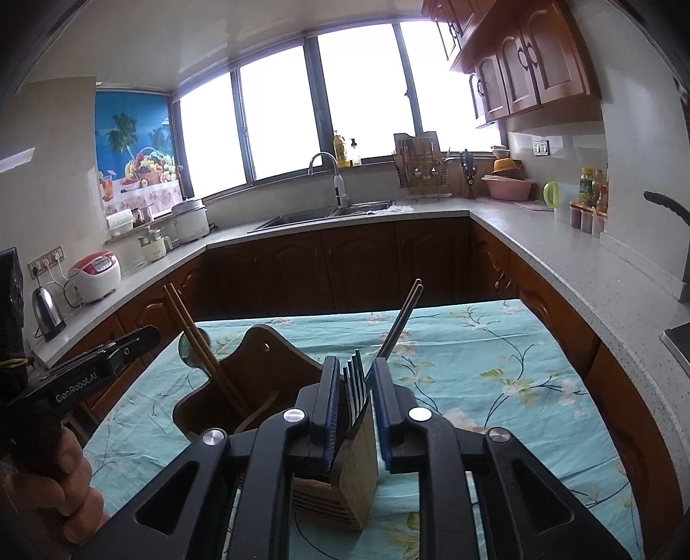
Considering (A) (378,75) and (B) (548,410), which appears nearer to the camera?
(B) (548,410)

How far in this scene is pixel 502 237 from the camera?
2.350 ft

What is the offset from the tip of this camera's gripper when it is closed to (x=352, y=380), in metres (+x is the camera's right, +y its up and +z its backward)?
(0.000, -0.003, 0.008)

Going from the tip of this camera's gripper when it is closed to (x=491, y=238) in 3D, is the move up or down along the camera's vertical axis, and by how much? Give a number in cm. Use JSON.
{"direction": "up", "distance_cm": 24.2}

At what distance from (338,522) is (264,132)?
7.209 feet

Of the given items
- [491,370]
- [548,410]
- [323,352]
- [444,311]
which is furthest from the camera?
[444,311]

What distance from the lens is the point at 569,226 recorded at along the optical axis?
714 mm

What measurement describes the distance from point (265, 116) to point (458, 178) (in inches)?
58.12

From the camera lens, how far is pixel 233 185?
1902mm

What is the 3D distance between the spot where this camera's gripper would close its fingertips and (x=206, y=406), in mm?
149

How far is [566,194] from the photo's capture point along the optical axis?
717 mm

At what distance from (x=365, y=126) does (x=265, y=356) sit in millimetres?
1868

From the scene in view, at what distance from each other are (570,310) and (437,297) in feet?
3.03

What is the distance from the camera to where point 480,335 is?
1.292 ft

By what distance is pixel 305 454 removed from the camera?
0.218 ft

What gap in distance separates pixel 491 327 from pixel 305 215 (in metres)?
1.47

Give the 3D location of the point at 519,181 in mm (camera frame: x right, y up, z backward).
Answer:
(949, 640, -1171)

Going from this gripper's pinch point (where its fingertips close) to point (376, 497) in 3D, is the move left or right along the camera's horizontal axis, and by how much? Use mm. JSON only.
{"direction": "right", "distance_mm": 24}

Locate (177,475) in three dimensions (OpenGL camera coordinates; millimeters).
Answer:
(-47, -49, -48)

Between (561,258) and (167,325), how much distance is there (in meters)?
1.53

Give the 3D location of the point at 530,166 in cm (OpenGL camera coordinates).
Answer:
(110.7, 79.9, -122.0)

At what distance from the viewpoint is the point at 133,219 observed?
1.30m

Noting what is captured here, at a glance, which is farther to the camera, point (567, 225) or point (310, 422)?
point (567, 225)

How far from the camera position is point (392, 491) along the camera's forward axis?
0.21 m

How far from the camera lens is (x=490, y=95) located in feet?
3.10

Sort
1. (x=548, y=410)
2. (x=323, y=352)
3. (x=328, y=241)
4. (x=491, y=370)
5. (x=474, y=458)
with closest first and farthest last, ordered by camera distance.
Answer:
(x=474, y=458) < (x=548, y=410) < (x=491, y=370) < (x=323, y=352) < (x=328, y=241)
